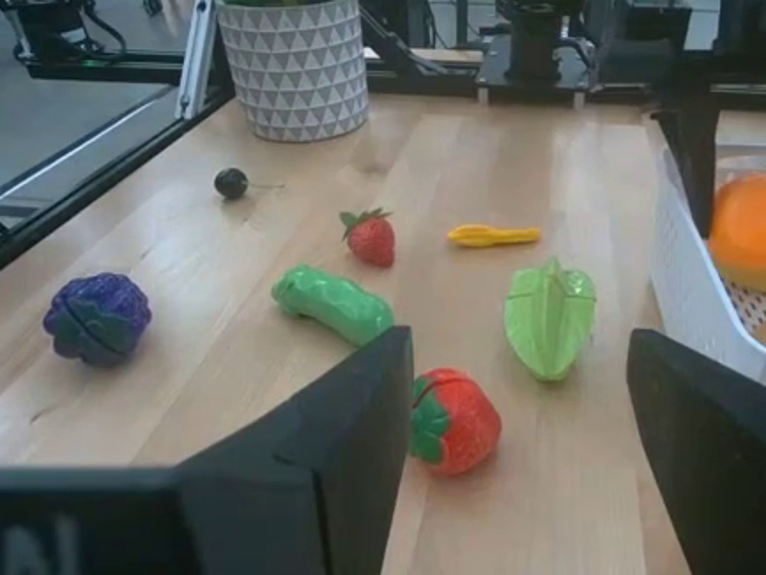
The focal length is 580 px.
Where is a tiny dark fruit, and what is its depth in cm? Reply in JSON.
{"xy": [230, 181], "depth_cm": 46.5}
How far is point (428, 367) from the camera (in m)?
0.321
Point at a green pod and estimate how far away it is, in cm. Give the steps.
Location: (314, 294)
Edge pixels: (324, 324), (345, 280)
Span in pixels = √((345 - 324)² + (324 - 280)²) = 49 px
True span ≈ 2.7 cm
Depth = focal length · true span / span in pixels = 580 · 2.7 / 49 = 32.0 cm
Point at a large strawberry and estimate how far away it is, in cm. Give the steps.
Location: (455, 418)
Edge pixels: (456, 370), (456, 473)
Span in pixels = 473 - 370 = 103 px
True span ≈ 4.4 cm
Depth = focal length · true span / span in pixels = 580 · 4.4 / 103 = 24.8 cm
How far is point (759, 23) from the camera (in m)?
0.262
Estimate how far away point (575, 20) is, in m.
0.625
